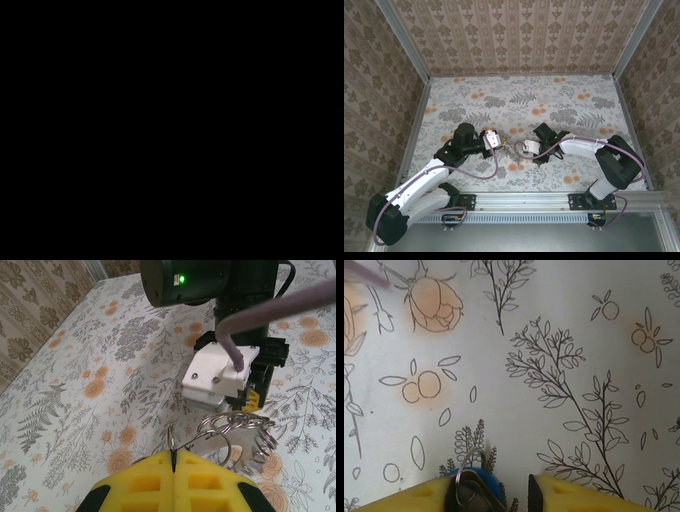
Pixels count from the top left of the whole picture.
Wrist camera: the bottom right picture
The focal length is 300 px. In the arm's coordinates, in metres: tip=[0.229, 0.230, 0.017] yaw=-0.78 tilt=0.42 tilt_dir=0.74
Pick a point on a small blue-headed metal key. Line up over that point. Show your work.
Small blue-headed metal key: at (476, 500)
Going straight down, the gripper lands at: (492, 484)
Gap right in the image ~ -0.006 m
Gap up in the image ~ -0.006 m
Image right, in the arm's axes = (cos(yaw), sin(yaw)) = (cos(-0.78), sin(-0.78)) = (0.711, -0.703)
Image up, in the arm's axes = (-sin(yaw), cos(yaw)) = (0.703, 0.711)
Move = gap right * image right + gap up * image up = -0.006 * (0.711, -0.703) + (-0.006) * (0.703, 0.711) = (-0.008, 0.000) m
Goal = tip + move = (0.229, 0.230) + (-0.008, 0.000) = (0.221, 0.230) m
Length of the move = sqrt((-0.008)**2 + 0.000**2) = 0.008 m
Lined up before moving (within 0.02 m)? 0.008 < 0.02, so yes
